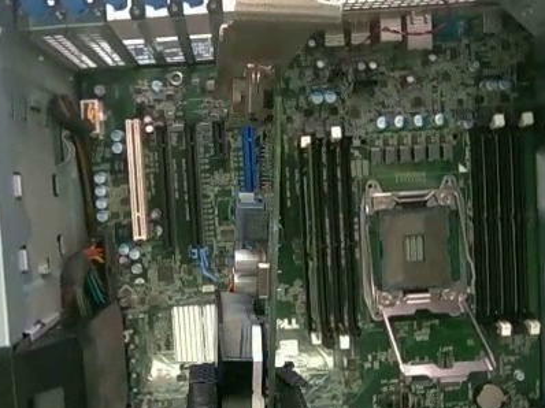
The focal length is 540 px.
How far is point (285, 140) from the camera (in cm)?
39.1
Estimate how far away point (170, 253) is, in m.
0.396
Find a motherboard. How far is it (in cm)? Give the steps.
Position in the image: (385, 181)
Edge pixels: (102, 252), (534, 226)
Size in pixels = √((534 − 102)² + (252 − 226)²) = 433 px
True size ≈ 31.2 cm
Depth = focal length × true size ÷ size in pixels = 540 × 31.2 ÷ 433 = 38.9 cm
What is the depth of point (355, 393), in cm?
39.9
